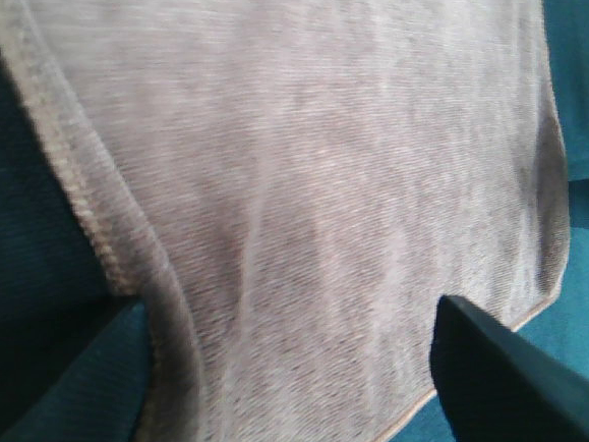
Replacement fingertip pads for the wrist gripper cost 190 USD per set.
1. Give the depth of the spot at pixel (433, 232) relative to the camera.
227 millimetres.
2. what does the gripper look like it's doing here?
It seems to be handling or picking up a piece of pinkish-beige fabric.
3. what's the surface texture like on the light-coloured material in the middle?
It has a fine, speckled fabric texture with soft creases running along it.
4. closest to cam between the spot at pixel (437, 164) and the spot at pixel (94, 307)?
The spot at pixel (94, 307).
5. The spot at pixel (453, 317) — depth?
108 millimetres.
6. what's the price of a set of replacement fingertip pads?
190 USD
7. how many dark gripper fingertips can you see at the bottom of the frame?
two
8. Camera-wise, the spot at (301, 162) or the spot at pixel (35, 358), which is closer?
The spot at pixel (35, 358).
